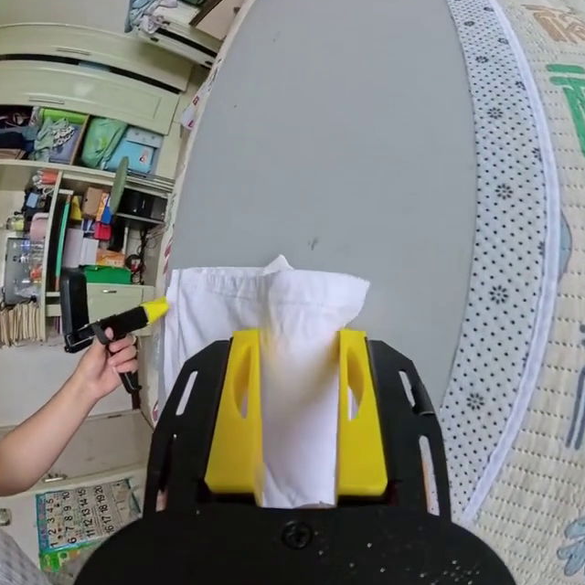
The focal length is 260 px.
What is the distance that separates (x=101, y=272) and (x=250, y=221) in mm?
2297

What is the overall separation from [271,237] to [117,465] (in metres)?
2.543

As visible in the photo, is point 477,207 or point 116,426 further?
point 116,426

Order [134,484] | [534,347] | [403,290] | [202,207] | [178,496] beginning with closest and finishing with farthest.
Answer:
[178,496], [534,347], [403,290], [202,207], [134,484]

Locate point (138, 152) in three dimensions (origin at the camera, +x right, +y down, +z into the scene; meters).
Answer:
(-1.352, -1.296, 1.959)

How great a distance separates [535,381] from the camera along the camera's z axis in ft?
0.379

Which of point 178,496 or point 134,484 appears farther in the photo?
point 134,484

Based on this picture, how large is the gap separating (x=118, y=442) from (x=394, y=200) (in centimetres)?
296.1

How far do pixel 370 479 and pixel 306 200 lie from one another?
0.809 ft

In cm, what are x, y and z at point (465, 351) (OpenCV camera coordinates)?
(11.6, 3.5, 14.7)

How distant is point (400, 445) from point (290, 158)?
0.978ft

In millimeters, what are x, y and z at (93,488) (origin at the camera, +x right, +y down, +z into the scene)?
(-1592, 1405, 1267)

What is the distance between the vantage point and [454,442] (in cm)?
14.1

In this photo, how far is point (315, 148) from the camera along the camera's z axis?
257 millimetres

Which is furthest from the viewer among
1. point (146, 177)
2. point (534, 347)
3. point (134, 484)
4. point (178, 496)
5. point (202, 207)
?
point (146, 177)

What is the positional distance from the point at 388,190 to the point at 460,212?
6.2cm

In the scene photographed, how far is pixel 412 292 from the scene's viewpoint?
0.177 m

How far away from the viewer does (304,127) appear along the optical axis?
0.273m

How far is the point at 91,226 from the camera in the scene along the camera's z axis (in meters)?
1.970

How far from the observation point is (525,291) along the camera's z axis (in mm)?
126

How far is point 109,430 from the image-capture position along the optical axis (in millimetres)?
2108

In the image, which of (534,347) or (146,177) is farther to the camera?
(146,177)

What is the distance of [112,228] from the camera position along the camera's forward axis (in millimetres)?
2140
